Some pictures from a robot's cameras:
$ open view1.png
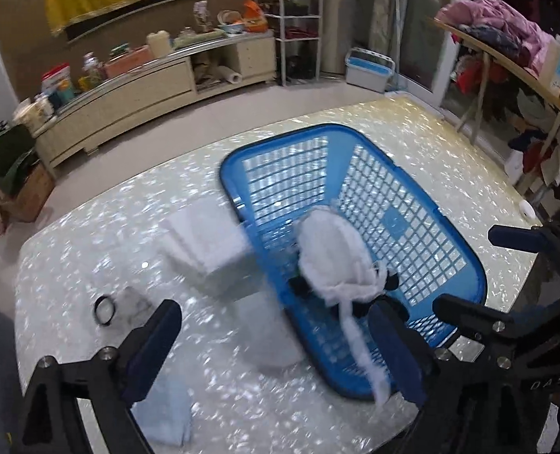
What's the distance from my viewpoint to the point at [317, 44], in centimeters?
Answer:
around 142.6 cm
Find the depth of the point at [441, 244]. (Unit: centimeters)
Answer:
around 20.6 cm
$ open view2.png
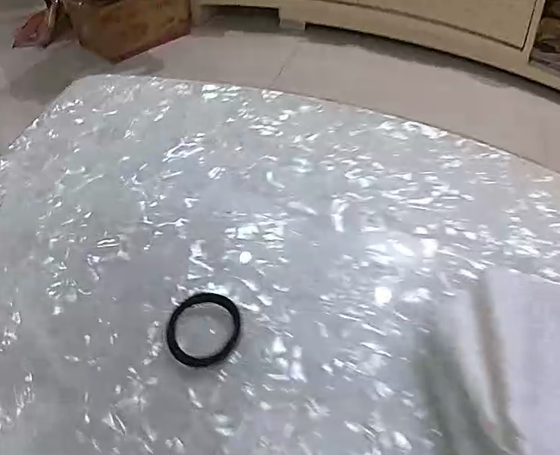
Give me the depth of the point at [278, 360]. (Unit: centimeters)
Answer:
around 25.4 cm
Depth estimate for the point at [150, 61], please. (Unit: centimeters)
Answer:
around 139.4 cm
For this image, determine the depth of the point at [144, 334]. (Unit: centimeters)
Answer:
around 26.4 cm
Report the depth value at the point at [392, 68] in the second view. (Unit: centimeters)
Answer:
around 134.0 cm
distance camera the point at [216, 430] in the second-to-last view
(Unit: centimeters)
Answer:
around 20.3 cm
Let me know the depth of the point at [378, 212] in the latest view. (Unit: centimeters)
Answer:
around 33.2 cm
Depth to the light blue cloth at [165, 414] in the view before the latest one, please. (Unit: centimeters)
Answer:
around 20.8 cm
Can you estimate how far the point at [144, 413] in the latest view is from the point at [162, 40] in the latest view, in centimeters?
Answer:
around 147.8 cm
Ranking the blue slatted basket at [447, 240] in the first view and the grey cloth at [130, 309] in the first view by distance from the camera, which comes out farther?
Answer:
the grey cloth
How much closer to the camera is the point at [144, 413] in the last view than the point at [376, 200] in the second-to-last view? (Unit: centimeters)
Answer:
5.4 cm
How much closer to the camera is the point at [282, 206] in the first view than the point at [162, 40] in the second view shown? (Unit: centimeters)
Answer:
113.2 cm
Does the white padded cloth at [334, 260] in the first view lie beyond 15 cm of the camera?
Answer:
yes
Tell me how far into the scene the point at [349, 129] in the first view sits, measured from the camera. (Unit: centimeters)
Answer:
around 27.5 cm
